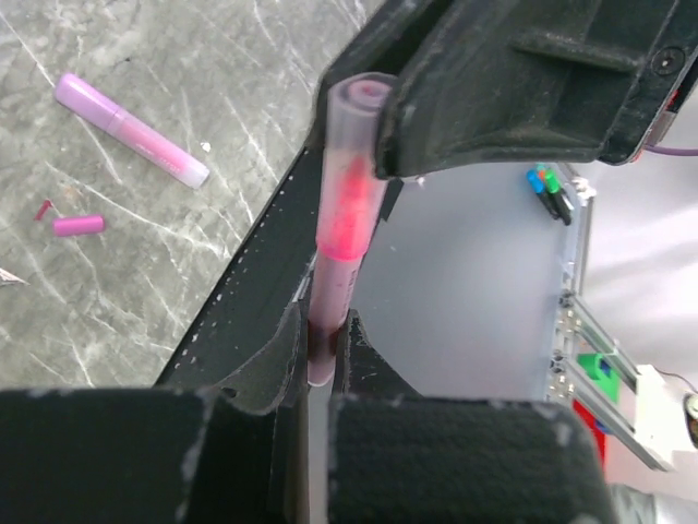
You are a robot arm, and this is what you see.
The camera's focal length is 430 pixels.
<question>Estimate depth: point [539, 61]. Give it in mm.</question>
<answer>91 millimeters</answer>
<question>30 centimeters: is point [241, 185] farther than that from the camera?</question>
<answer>yes</answer>
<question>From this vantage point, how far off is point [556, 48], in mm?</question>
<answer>89 millimeters</answer>
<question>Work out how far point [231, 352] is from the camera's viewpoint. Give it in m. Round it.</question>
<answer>0.35 meters</answer>
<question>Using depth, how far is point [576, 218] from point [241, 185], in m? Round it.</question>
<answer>0.69 meters</answer>
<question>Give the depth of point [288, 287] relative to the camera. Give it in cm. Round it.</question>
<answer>40 centimeters</answer>
